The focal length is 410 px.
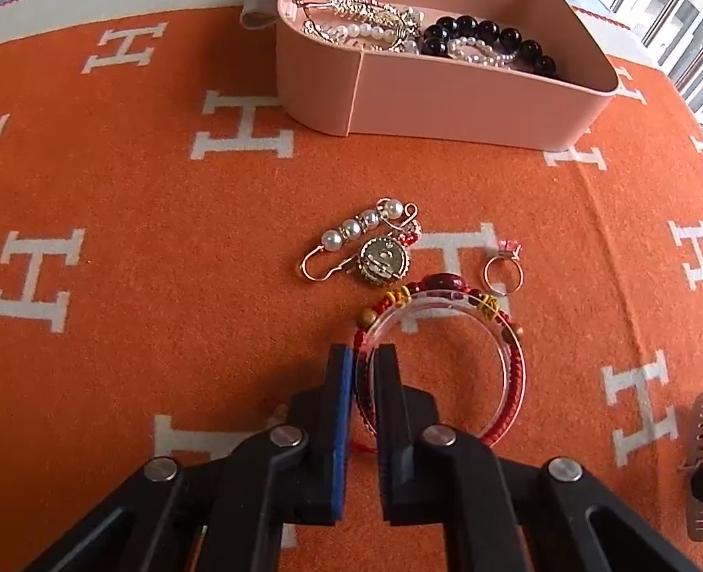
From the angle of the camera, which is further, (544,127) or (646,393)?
(544,127)

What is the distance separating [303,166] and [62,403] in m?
0.14

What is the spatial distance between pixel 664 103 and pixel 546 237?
0.23m

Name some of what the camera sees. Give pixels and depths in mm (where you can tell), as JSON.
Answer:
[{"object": "orange blanket", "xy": [109, 345], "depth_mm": 132}, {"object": "pink tray", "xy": [442, 105], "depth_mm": 165}, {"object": "red-and-clear bangle", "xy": [445, 359]}, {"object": "round gold charm", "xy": [369, 249], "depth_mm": 156}, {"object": "small ring", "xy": [503, 272]}]

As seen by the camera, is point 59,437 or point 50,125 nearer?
point 59,437

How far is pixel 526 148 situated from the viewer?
0.20 metres

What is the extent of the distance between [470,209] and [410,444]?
0.12 metres

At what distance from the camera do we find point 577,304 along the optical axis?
164mm

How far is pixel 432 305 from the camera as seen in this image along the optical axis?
14.6cm

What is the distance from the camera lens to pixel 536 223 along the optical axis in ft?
0.58

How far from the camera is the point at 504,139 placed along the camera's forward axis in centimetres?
18.7

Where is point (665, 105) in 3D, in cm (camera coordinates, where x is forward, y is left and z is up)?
(25.0, -27.2, 14.9)

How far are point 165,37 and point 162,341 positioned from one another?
7.27 inches

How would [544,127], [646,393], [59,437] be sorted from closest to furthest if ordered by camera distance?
[59,437] → [646,393] → [544,127]

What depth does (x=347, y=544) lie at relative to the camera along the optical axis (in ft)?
0.39

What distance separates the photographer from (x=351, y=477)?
12.9 centimetres

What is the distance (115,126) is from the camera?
16.8 cm

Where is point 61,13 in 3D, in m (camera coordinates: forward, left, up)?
(0.202, 0.228, 0.201)
